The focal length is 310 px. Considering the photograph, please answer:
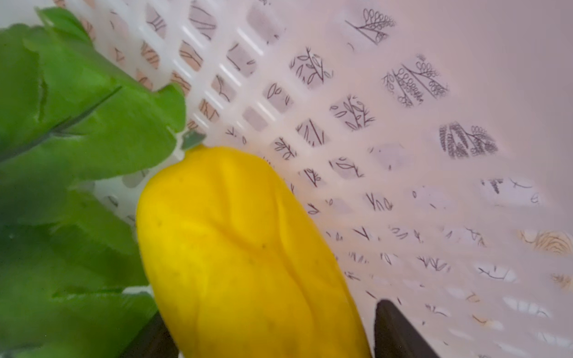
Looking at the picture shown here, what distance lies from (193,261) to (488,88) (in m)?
0.06

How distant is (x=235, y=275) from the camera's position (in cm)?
7.0

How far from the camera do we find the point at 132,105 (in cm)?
9.0

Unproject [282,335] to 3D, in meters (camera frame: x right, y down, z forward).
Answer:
(-0.001, 0.031, 0.070)

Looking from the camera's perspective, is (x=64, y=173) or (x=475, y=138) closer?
(x=475, y=138)

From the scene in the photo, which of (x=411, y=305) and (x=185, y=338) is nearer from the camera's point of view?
(x=185, y=338)

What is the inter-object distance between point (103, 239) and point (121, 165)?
0.070ft

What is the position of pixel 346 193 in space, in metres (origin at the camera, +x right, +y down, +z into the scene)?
(0.015, 0.003, 0.079)

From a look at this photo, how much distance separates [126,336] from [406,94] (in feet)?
0.30

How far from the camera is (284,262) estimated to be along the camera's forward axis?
0.246 feet

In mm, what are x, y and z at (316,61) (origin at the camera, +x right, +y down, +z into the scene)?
(5, -19, 50)

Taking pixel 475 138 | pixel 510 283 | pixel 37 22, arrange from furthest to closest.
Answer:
pixel 37 22, pixel 510 283, pixel 475 138

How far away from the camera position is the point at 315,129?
0.215ft

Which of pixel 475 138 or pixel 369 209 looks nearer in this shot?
pixel 475 138

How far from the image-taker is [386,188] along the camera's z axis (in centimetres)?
6.7

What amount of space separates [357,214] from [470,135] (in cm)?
4.2

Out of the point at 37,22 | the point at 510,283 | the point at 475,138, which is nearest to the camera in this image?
the point at 475,138

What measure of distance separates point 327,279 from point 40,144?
0.290 ft

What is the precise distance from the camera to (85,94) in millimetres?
91

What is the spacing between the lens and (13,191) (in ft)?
0.27

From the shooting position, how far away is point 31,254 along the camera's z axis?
8.4 cm

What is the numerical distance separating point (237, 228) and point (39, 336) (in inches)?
2.26

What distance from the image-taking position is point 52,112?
91 millimetres
